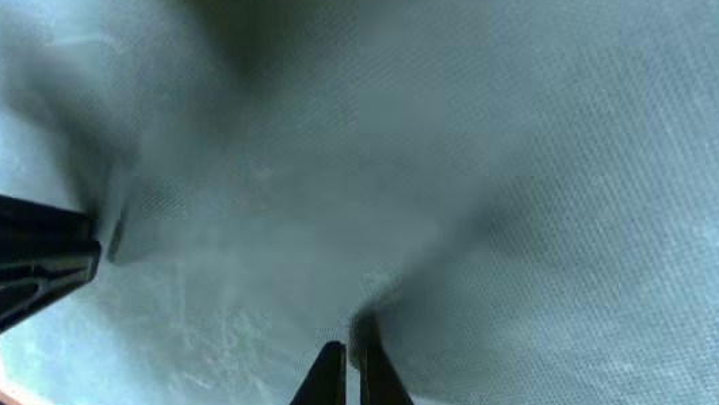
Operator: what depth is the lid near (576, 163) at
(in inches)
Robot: The camera sees the lid near (576, 163) at a depth of 2.6 in.
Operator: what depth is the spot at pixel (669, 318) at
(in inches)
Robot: The camera sees the spot at pixel (669, 318) at a depth of 2.8 in.
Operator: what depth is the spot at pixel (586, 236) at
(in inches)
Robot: The camera sees the spot at pixel (586, 236) at a depth of 2.8 in.
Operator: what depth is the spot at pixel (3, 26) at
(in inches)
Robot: The camera sees the spot at pixel (3, 26) at a depth of 3.8 in.
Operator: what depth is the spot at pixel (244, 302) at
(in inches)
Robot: The camera sees the spot at pixel (244, 302) at a depth of 4.0 in.
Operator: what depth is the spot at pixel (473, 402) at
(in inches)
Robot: The camera sees the spot at pixel (473, 402) at a depth of 3.5 in.
